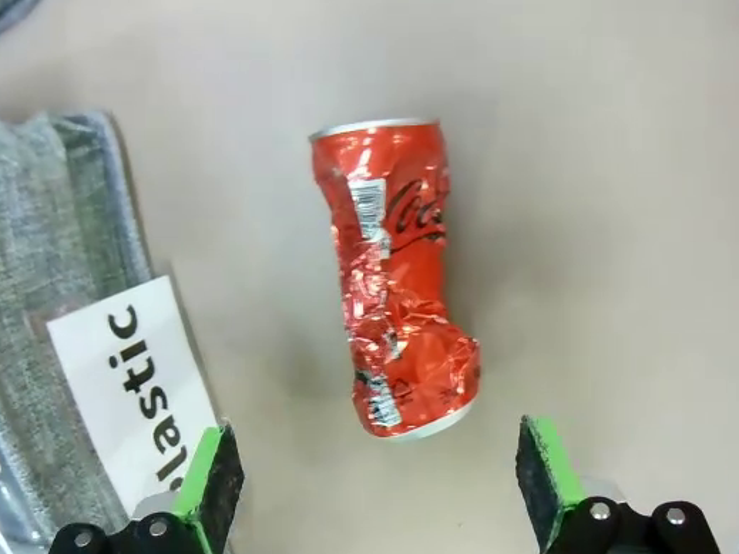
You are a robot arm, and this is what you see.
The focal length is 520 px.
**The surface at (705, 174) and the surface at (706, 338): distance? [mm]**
85 mm

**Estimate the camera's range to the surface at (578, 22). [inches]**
8.0 in

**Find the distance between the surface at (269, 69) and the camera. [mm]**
212 mm

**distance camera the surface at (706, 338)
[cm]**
23.0 cm

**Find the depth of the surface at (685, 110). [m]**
0.208 m

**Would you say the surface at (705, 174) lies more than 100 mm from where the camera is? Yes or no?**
Yes

